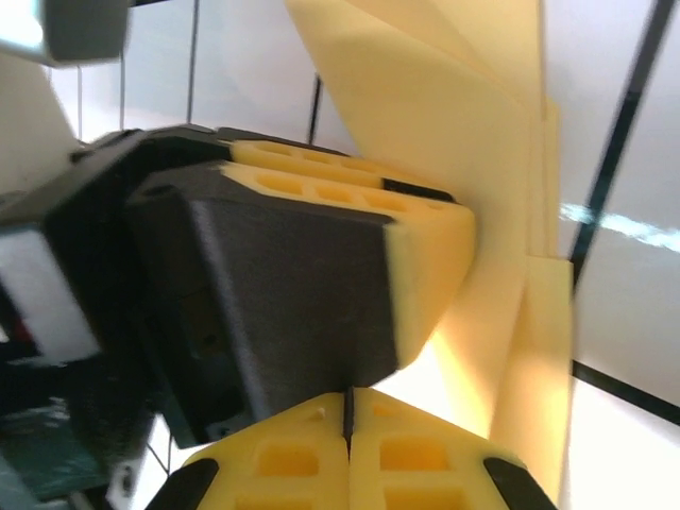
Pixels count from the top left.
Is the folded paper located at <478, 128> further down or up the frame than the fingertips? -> up
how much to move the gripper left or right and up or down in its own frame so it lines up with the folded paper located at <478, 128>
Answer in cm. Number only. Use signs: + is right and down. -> (+3.5, -5.4)
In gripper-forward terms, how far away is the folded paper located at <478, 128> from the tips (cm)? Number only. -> 4.7
